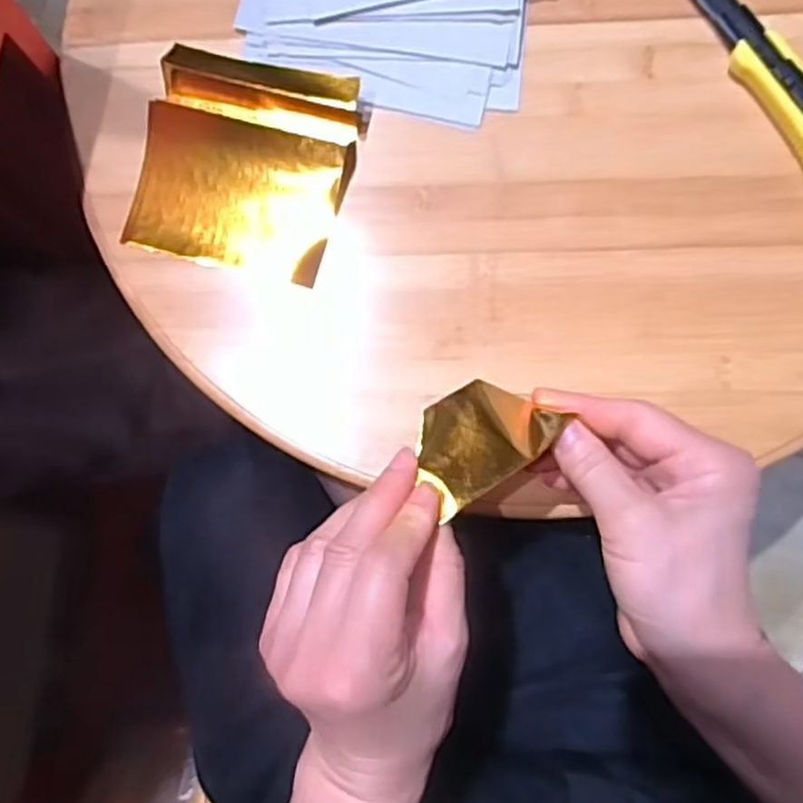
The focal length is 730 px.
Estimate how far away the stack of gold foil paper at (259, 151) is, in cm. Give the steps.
Endpoints: (146, 125), (354, 174)
Physical size ≈ 12.8 cm
Size in the image = √((354 - 146)² + (174 - 125)²) = 214 px
Depth = focal length × physical size / size in the image = 730 × 12.8 / 214 = 43.7 cm
